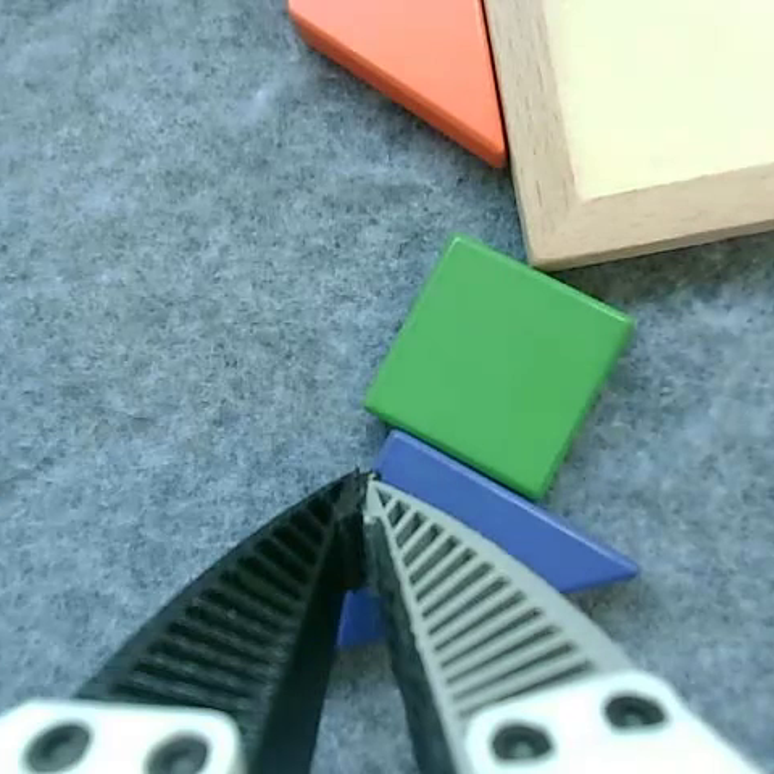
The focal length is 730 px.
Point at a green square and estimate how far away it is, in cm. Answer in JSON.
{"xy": [503, 353], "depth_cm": 12.5}
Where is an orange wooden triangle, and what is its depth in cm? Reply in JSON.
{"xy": [421, 49], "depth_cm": 13.1}
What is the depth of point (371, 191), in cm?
14.0
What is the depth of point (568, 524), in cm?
12.2
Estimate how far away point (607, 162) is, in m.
0.131
